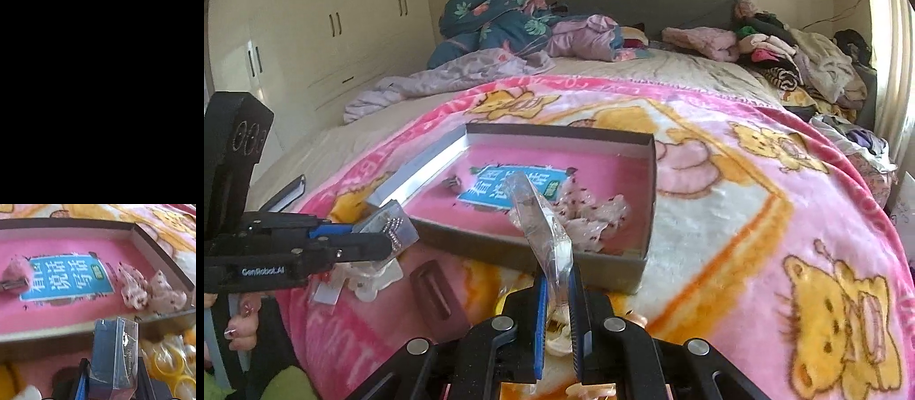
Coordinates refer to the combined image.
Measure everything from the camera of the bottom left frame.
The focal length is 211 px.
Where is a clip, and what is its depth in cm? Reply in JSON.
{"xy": [10, 284], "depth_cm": 21.4}
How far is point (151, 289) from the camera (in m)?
0.264
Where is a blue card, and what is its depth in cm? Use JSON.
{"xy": [112, 356], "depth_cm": 10.5}
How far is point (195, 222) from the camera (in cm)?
63.5
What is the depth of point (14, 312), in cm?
21.1
